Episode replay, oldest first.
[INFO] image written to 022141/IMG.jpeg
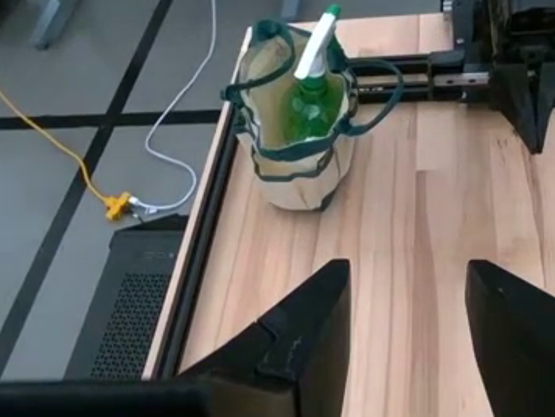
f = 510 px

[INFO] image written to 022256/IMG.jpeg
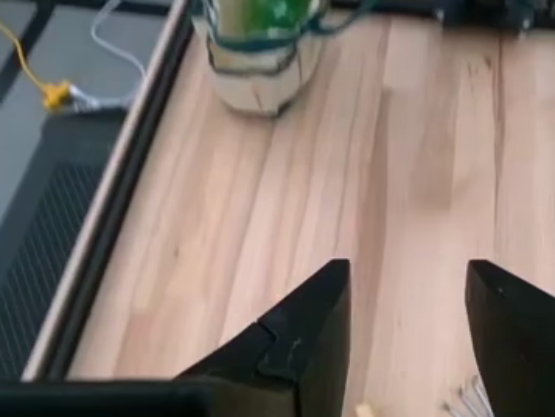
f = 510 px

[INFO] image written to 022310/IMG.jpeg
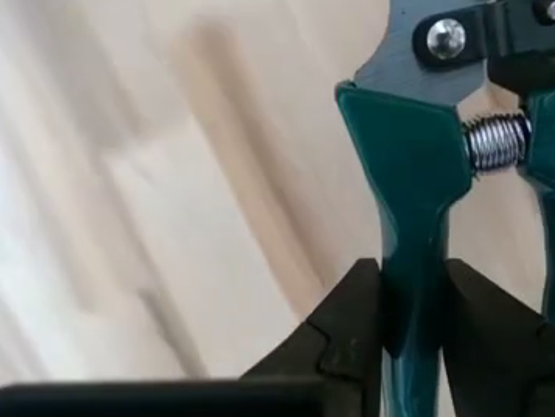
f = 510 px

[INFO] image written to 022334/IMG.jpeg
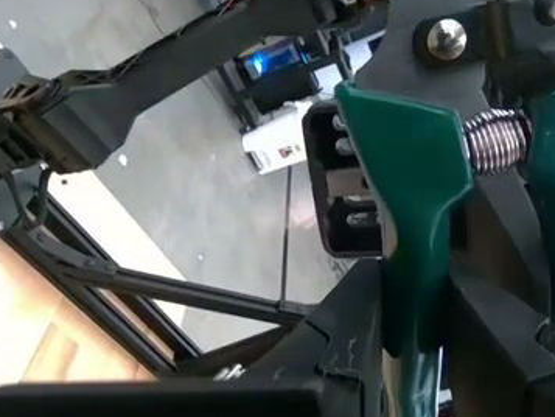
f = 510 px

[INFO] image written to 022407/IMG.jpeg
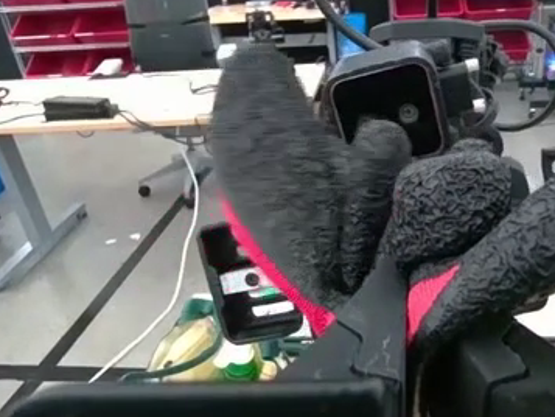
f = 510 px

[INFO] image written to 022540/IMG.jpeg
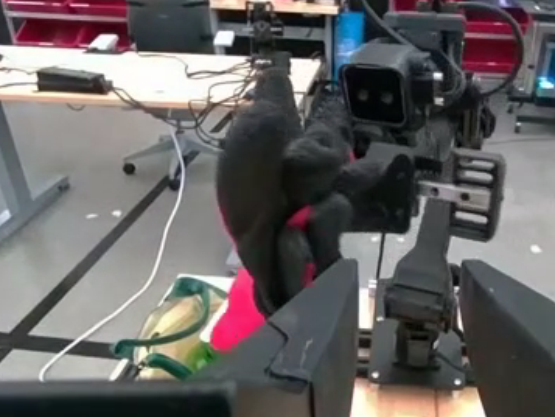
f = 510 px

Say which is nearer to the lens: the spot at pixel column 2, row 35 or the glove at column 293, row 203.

glove at column 293, row 203

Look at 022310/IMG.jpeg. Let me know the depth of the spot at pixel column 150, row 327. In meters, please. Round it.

0.2

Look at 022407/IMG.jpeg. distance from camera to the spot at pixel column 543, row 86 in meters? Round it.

3.8

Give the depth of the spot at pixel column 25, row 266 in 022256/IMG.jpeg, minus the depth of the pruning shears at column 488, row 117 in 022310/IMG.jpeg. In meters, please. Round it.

0.7

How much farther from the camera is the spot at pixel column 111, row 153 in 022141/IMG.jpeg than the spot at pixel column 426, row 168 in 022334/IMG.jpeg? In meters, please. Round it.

2.0

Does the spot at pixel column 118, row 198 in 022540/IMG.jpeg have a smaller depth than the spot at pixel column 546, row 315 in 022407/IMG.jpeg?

No.

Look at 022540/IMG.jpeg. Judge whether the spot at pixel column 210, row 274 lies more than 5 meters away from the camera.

No.

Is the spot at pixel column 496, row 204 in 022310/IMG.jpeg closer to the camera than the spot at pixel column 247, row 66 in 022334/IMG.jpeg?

Yes.

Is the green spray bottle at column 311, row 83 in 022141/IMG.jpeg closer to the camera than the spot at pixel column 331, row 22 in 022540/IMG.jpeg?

Yes.

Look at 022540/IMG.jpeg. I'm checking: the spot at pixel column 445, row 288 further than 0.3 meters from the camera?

Yes.

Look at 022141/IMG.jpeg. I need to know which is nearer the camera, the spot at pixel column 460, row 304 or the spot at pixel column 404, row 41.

spot at pixel column 460, row 304

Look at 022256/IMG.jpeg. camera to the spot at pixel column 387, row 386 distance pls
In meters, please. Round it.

0.5

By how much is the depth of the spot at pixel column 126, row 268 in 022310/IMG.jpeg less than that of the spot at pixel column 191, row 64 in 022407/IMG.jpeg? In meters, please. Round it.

2.8

